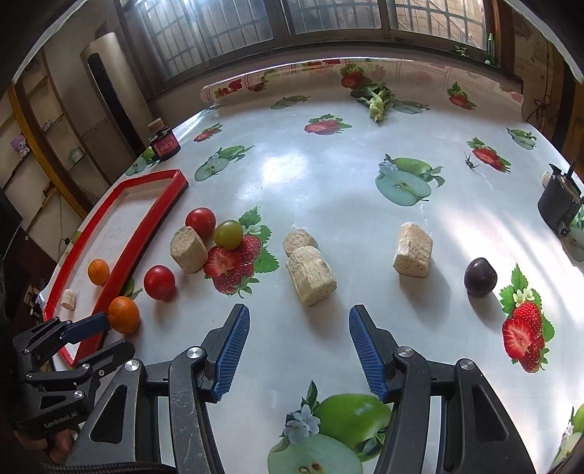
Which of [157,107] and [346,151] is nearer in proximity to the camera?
[346,151]

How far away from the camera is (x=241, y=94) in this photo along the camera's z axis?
492mm

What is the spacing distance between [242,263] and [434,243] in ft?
0.548

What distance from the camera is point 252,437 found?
0.108 metres

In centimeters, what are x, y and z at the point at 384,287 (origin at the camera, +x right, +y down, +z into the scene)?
(6.3, 2.7, 15.5)

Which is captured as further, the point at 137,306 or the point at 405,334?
the point at 137,306

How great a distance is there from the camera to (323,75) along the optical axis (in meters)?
0.427

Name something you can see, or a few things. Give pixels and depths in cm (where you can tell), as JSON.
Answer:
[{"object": "orange", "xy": [124, 314], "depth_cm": 15.5}, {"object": "dark plum", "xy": [480, 276], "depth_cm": 12.0}, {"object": "black box", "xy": [560, 202]}, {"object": "green fruit", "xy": [228, 234], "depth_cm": 19.0}, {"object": "small red-labelled bottle", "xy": [164, 142], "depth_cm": 36.8}, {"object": "corn chunk", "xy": [311, 275], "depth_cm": 14.3}]

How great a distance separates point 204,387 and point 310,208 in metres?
0.181

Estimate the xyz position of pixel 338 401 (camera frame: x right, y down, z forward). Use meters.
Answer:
(0.025, 0.094, 0.116)

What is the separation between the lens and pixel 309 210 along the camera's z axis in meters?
0.213

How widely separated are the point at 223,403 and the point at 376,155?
0.298 metres

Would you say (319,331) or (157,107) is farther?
(157,107)

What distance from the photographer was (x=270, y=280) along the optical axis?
17.7 centimetres

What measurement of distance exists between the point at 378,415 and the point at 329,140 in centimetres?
31.5

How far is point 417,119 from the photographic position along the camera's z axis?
300 mm

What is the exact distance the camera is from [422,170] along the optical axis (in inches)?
8.64

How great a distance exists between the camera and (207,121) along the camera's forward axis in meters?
0.485
